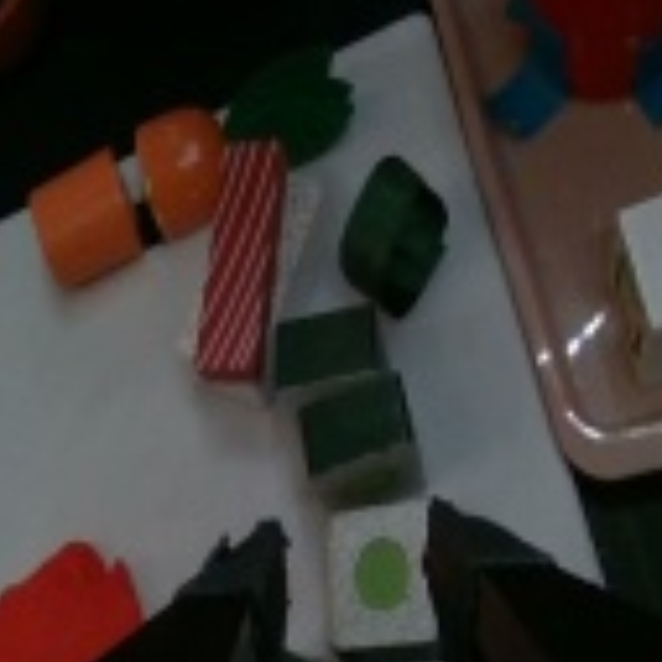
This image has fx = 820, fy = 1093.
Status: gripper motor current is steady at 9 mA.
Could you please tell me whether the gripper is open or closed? Open
Would you say the point at [377, 132] is behind the point at [59, 648], depth-wise, from the camera's view? Answer in JSON. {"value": true}
For this image, determine the depth of the point at [482, 174]. Give it in centimeters. A rough figure will do. Answer in JSON. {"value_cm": 34}
camera to the spot seen at [86, 221] distance pls
Give it in centimeters. A rough figure will do. Answer in JSON. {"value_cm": 36}
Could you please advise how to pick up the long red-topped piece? Grip it gently across its narrow sides and lift it straight up, taking care not to knock the pieces beside it.
I'd like the distance from the camera to the point at [383, 86]. Give it in centimeters. A rough figure will do. Answer in JSON. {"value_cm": 38}
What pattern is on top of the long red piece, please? White diagonal stripes
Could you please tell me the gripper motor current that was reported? 9 mA
